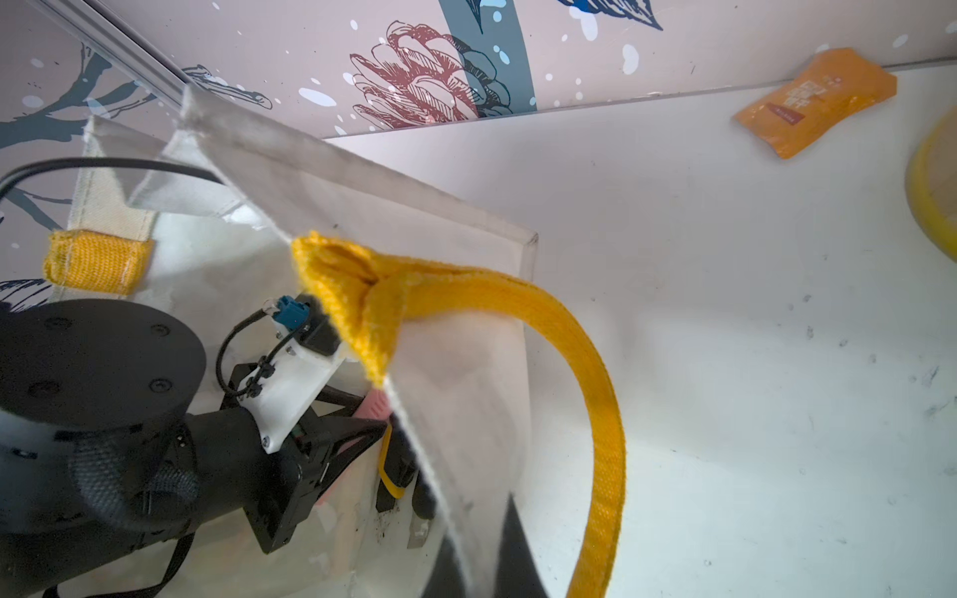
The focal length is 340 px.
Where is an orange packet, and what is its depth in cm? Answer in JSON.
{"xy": [842, 83], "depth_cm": 27.9}
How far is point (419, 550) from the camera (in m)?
0.289
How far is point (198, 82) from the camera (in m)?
0.620
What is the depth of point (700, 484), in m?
0.236
